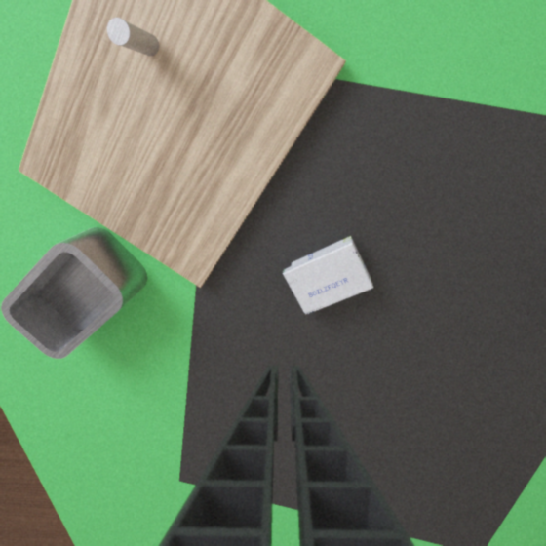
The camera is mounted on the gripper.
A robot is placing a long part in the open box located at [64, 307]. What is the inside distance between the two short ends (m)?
0.09
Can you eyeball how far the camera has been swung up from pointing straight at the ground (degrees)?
24
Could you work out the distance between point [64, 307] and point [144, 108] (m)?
0.19
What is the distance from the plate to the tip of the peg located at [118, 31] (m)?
0.04
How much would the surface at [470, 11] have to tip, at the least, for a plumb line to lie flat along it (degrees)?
90
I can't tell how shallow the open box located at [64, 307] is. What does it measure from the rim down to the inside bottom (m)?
0.03
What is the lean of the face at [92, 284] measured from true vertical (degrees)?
90
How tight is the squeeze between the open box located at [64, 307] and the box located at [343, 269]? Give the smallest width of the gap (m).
0.12
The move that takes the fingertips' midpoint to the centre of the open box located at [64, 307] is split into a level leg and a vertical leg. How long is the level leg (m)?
0.18
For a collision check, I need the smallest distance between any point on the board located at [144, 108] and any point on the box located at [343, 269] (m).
0.05
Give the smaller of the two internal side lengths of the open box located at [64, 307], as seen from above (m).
0.05
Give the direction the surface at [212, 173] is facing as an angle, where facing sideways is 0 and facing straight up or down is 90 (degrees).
90
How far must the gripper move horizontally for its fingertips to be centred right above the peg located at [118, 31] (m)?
0.17
